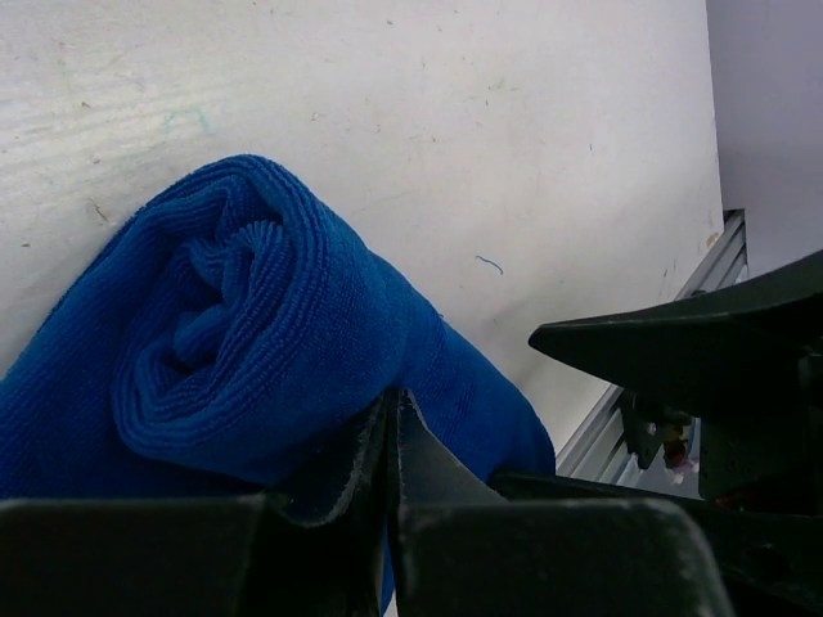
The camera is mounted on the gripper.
> Should you shift left or right to be lined up with the royal blue soft cloth towel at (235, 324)?
A: left B: right
A
> What's the z-distance of the royal blue soft cloth towel from the camera?
A: 4.2 inches B: 2.1 inches C: 1.0 inches D: 0.5 inches
A
